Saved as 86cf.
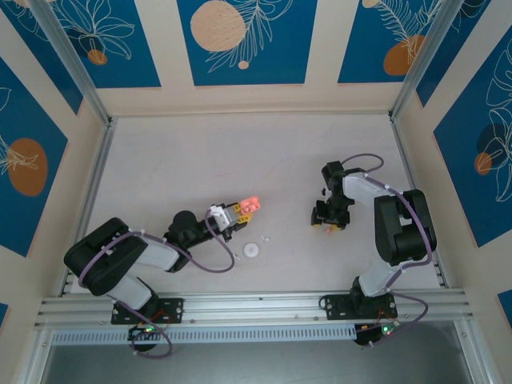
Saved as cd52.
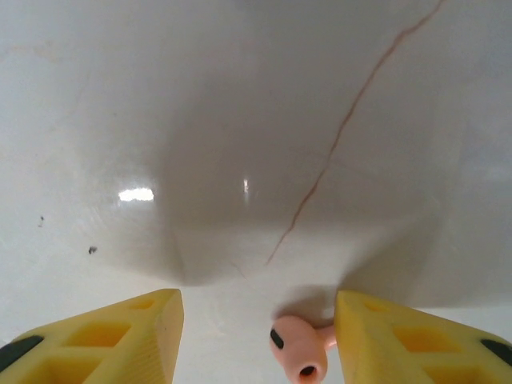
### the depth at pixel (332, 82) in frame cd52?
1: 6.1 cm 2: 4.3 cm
1

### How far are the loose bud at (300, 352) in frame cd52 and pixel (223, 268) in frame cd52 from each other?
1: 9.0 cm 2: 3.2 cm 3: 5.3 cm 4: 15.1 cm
2

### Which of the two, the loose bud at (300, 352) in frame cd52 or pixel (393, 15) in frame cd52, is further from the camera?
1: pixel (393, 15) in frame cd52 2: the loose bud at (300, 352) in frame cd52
2

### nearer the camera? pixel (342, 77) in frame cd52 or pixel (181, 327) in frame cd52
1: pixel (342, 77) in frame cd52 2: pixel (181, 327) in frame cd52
1

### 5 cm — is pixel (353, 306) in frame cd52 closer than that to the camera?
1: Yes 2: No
2

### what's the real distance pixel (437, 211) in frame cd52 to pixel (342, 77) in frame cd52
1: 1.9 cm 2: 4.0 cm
2

